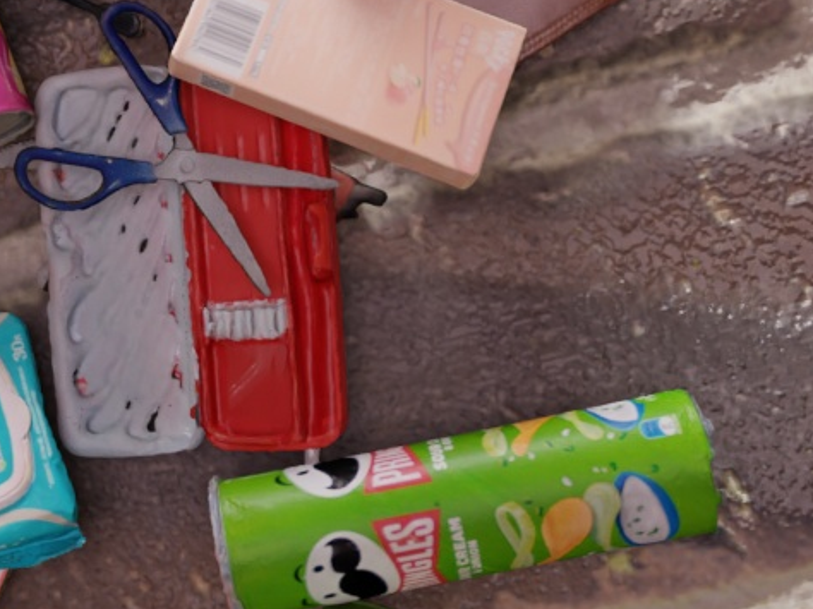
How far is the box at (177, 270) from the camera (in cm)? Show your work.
Edges: (113, 65), (113, 458)
Real span ~ 20.0 cm
Span in the image = 458 - 65 = 393 px
Focal length ~ 1570 px
Depth = focal length * real span / span in the image = 1570 * 20.0 / 393 = 79.9 cm
